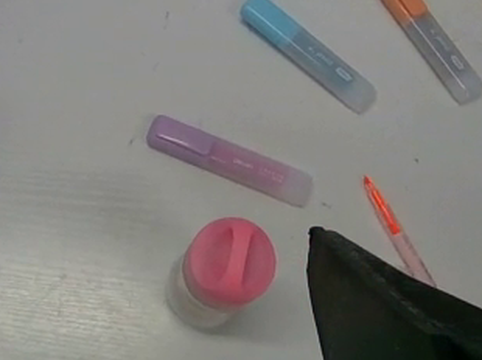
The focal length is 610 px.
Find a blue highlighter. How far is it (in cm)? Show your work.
Location: (275, 25)
Edges: (246, 2), (370, 104)
Apparent size = √((370 − 246)² + (104 − 2)²) = 161 px
Physical size ≈ 11.8 cm
Depth = focal length × physical size ÷ apparent size = 610 × 11.8 ÷ 161 = 44.7 cm
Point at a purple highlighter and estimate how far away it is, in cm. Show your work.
Location: (171, 137)
Edges: (149, 128), (309, 193)
Apparent size = √((309 − 149)² + (193 − 128)²) = 173 px
Physical size ≈ 11.9 cm
Depth = focal length × physical size ÷ apparent size = 610 × 11.9 ÷ 173 = 42.0 cm
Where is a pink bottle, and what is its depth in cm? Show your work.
Location: (227, 266)
Edges: (191, 244), (248, 301)
Apparent size = √((248 − 191)² + (301 − 244)²) = 81 px
Physical size ≈ 3.7 cm
Depth = focal length × physical size ÷ apparent size = 610 × 3.7 ÷ 81 = 27.9 cm
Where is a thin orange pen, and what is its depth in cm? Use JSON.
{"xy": [403, 245], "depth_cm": 41.5}
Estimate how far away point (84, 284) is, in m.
0.401
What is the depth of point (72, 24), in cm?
46.1
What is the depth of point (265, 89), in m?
0.451
